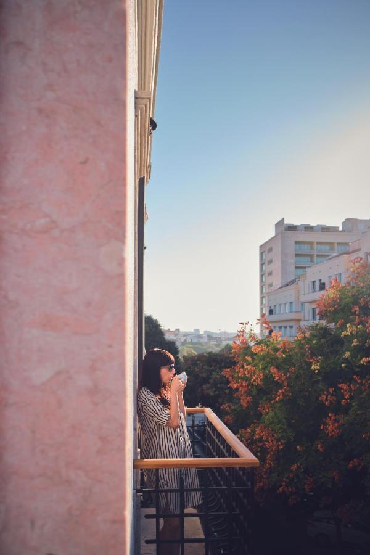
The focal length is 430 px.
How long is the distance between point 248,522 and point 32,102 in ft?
8.82

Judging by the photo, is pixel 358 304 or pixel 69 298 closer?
pixel 69 298

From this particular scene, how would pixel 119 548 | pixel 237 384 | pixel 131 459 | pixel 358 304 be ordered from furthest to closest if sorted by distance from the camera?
pixel 237 384 > pixel 358 304 > pixel 131 459 > pixel 119 548

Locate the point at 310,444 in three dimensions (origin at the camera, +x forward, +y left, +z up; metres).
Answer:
(9.75, -2.84, -3.78)

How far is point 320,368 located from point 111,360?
9676mm

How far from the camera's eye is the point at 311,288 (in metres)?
43.9

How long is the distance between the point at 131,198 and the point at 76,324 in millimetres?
475

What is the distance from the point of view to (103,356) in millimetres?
1001

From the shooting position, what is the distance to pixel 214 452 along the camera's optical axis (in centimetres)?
370

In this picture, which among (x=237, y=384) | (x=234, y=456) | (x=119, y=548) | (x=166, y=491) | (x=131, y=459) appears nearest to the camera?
(x=119, y=548)

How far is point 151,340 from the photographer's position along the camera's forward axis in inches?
1264

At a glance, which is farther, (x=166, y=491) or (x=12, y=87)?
(x=166, y=491)

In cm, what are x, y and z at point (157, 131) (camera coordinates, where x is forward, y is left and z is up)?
(657, 42, 223)

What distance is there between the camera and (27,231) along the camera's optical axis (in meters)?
1.01

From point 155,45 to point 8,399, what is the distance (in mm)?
3733

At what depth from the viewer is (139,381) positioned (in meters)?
3.50

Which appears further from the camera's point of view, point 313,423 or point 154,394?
point 313,423

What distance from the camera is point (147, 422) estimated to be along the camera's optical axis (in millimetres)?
3078

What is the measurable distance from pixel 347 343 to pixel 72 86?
379 inches

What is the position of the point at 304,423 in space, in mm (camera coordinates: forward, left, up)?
(9969, -2778, -3392)

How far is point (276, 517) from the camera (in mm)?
15922

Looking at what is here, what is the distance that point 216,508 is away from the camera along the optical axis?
3490 millimetres

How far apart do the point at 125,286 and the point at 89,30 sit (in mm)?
635
